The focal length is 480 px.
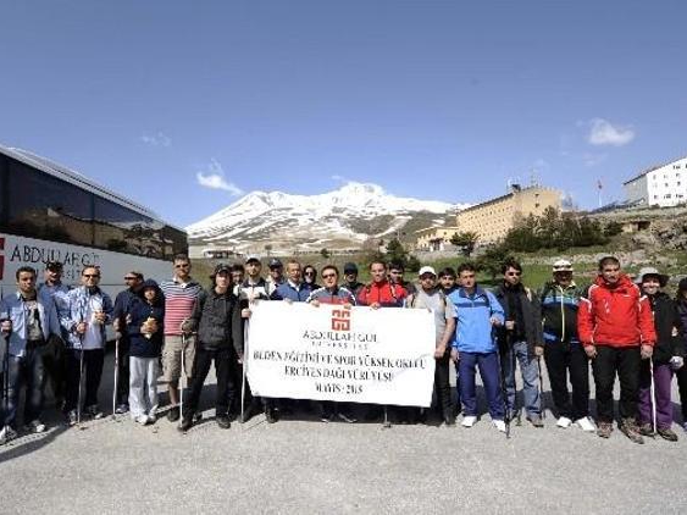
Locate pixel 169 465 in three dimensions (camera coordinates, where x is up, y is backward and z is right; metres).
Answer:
(-2.06, -4.61, -1.73)

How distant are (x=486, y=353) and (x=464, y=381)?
1.52 ft

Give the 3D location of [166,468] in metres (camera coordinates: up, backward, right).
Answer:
(-2.06, -4.55, -1.73)

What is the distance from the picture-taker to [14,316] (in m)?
5.31

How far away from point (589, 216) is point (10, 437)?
81.5 meters

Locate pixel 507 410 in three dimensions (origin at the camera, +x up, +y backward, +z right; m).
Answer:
(-1.90, -6.19, 2.01)

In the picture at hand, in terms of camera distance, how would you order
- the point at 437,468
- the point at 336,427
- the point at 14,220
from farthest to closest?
the point at 14,220
the point at 336,427
the point at 437,468

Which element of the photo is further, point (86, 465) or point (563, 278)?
point (563, 278)

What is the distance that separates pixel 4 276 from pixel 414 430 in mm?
6281

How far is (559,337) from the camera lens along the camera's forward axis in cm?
629

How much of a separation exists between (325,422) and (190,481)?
2.20 meters

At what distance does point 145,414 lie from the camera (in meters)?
6.04

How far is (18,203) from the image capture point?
7.19 metres

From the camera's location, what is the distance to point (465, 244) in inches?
2776

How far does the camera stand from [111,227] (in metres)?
10.8

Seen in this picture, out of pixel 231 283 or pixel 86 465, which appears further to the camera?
pixel 231 283

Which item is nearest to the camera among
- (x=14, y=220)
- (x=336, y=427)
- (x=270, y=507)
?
(x=270, y=507)

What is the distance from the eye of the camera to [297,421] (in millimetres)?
6165

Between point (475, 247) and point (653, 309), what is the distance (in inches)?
2884

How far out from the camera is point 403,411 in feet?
21.1

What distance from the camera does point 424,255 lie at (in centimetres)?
8160

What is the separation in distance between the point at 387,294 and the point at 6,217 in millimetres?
5836
